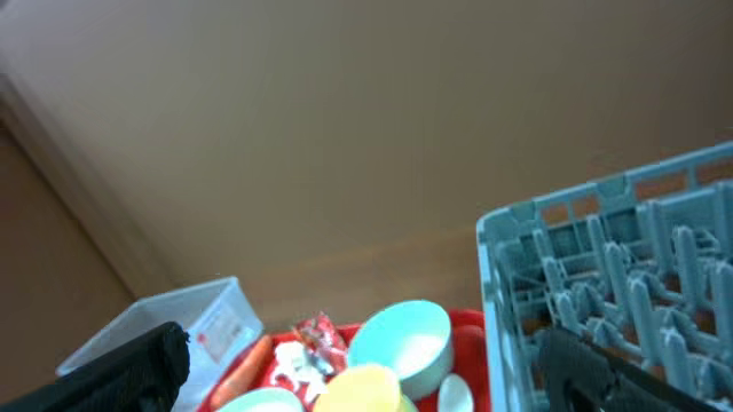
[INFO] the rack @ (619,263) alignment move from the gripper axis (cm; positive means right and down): +22.5, +11.2
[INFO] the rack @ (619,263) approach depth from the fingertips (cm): 20.5
